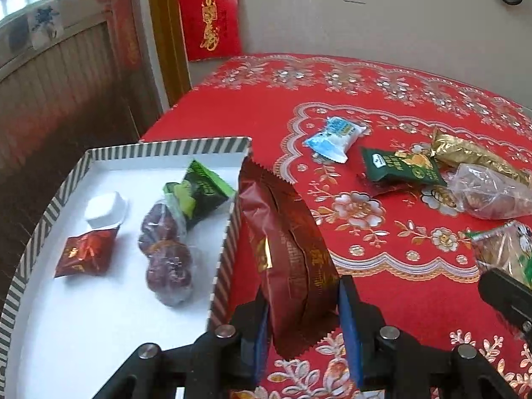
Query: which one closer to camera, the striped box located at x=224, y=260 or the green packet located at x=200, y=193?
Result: the striped box
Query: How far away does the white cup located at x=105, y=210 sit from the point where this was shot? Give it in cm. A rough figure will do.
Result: About 20 cm from the camera.
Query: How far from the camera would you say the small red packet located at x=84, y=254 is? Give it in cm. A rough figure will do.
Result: Maybe 16 cm.
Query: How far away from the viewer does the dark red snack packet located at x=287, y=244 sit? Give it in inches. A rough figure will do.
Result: Somewhere near 4 in.
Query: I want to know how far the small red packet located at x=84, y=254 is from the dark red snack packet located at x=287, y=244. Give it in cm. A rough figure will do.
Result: I'd say 19 cm.
